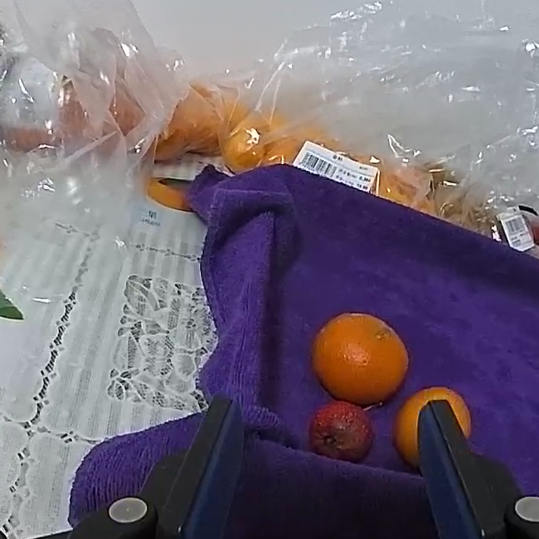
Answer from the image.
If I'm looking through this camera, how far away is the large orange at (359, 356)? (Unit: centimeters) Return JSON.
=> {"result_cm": 20.4}
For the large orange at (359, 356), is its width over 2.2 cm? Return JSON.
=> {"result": true}
